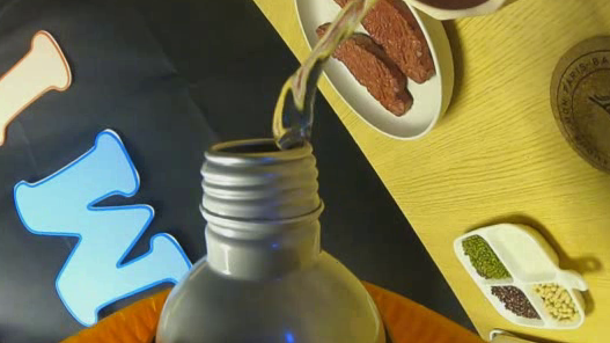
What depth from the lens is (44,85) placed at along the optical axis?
0.619 meters

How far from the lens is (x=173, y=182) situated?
1.961 feet

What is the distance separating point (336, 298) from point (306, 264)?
0.013 m

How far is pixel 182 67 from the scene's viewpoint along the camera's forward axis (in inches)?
24.61

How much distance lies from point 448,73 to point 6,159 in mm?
796

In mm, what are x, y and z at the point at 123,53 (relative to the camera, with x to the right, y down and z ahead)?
(-343, -251, 628)

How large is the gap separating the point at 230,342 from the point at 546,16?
0.212 meters

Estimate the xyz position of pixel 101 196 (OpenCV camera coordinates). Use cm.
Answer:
(-35.1, 5.7, 59.3)

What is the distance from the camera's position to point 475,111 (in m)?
0.259

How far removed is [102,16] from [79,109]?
0.234 m

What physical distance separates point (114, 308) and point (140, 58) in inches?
20.63

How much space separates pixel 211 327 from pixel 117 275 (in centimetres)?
58.9

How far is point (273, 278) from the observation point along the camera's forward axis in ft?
0.306

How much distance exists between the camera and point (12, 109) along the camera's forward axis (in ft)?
2.013

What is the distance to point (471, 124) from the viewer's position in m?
0.272

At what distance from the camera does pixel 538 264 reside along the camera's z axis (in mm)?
271

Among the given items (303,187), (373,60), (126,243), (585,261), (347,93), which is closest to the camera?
(303,187)

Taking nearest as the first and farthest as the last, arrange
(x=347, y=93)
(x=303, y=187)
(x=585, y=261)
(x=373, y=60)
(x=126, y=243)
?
(x=303, y=187) < (x=585, y=261) < (x=373, y=60) < (x=347, y=93) < (x=126, y=243)

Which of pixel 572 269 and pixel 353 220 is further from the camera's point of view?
pixel 353 220

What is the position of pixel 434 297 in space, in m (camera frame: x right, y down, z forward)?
(0.218, 0.243, 0.580)

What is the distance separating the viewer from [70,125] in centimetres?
61.0

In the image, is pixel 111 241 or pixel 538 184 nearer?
pixel 538 184

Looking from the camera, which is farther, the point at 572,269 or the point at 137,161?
the point at 137,161
